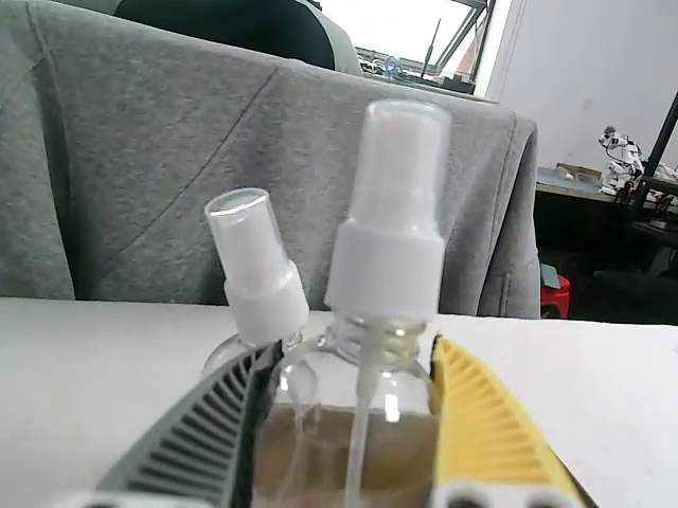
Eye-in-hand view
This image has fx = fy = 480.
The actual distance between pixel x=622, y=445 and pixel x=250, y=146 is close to 31 centimeters.
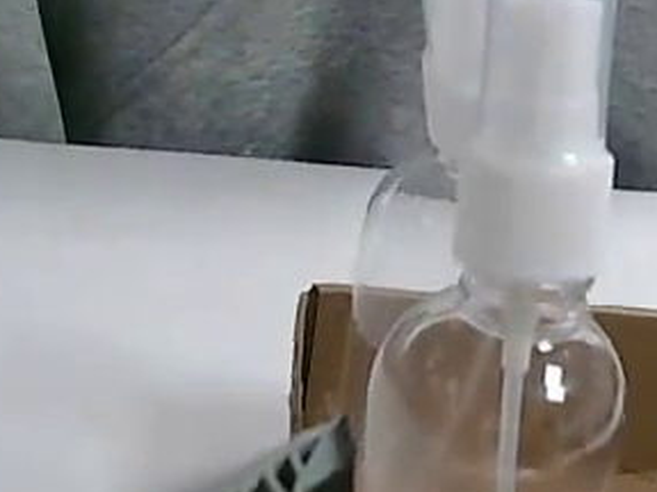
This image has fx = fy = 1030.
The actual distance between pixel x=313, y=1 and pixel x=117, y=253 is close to 13 centimeters.
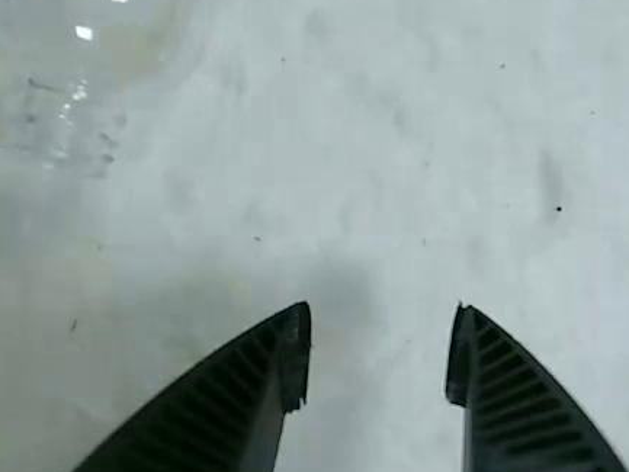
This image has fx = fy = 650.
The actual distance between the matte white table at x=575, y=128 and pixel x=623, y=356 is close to 6 centimeters.
